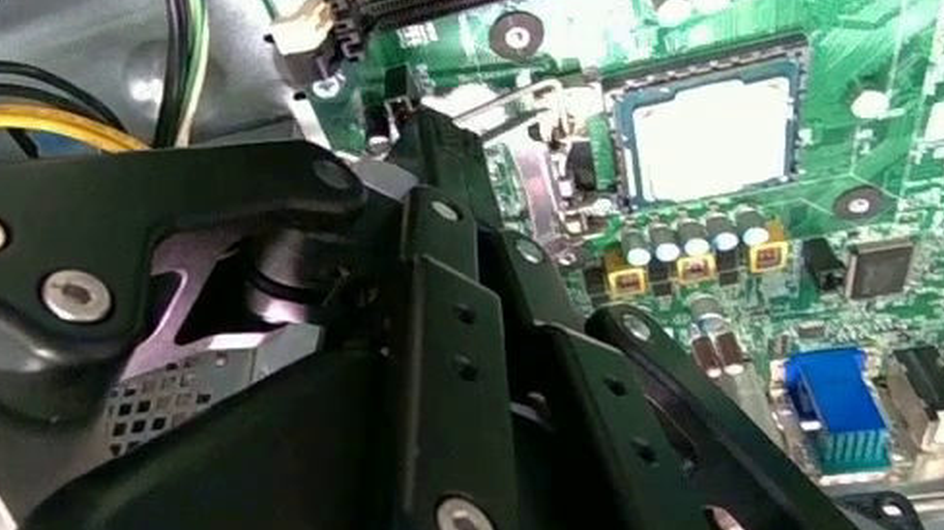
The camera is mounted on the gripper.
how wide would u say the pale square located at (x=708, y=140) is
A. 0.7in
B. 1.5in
B. 1.5in
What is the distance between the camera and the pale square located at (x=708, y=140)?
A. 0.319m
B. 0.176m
B. 0.176m
